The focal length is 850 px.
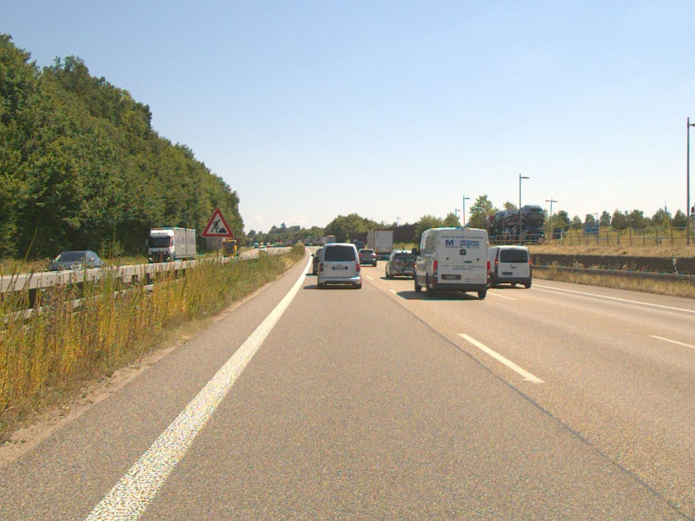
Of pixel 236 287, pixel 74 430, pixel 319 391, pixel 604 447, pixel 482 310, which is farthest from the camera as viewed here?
pixel 236 287

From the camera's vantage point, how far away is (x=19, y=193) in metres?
66.6

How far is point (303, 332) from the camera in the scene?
52.4 feet

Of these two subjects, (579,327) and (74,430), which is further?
(579,327)

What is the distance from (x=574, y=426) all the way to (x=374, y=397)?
2202 mm

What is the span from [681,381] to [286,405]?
509 cm

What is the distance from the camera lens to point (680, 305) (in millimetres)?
25574

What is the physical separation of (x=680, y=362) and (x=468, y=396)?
469cm

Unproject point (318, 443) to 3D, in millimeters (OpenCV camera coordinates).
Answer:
(-236, 1430, 6983)

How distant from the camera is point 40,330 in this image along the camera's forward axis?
33.7 feet

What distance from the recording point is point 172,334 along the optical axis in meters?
14.9

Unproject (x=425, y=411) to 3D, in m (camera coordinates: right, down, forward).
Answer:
(0.76, 1.39, 8.26)

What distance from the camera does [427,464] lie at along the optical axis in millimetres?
6232

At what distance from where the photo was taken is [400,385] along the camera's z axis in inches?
391

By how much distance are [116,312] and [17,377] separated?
12.4 feet

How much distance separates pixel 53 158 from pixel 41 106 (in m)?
4.48

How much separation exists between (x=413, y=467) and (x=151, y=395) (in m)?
3.77

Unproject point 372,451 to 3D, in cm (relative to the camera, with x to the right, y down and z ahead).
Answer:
(20, 142, 661)

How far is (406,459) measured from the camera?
6369 millimetres

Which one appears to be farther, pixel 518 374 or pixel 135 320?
pixel 135 320

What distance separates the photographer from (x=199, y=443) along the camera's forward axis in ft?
22.3

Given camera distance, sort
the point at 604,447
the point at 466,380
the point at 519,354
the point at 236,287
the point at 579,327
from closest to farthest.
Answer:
the point at 604,447 < the point at 466,380 < the point at 519,354 < the point at 579,327 < the point at 236,287

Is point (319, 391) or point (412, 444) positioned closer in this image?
point (412, 444)
